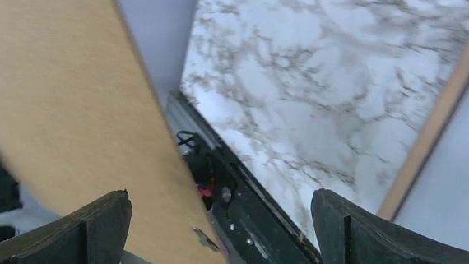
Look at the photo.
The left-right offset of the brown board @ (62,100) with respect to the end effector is 87 millimeters to the left.
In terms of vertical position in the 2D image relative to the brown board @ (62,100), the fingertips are further down.
